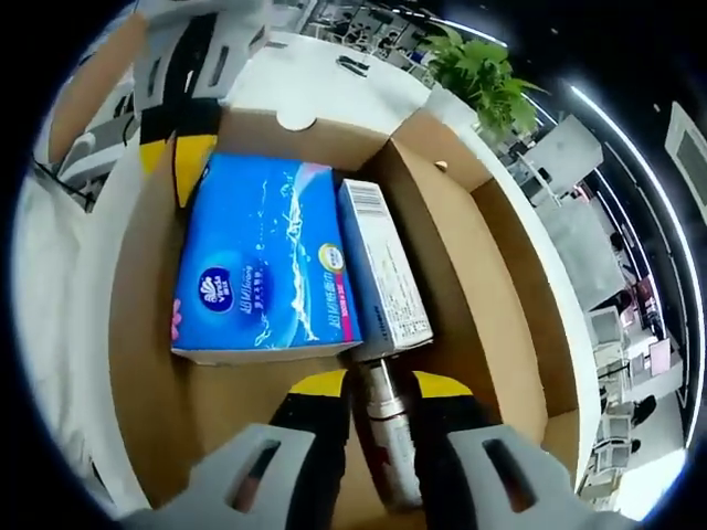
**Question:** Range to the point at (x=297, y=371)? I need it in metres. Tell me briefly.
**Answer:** 0.138 m or so.

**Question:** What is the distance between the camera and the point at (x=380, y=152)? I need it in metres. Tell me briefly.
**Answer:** The depth is 0.170 m.

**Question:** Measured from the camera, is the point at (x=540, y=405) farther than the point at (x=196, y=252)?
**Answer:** Yes.

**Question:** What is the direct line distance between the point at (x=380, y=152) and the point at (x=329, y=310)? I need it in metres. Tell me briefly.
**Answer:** Estimated: 0.131 m.

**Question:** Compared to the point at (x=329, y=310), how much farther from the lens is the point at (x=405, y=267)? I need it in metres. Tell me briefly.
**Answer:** The point at (x=405, y=267) is 0.028 m farther back.

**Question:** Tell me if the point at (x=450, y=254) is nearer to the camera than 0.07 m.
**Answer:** No.

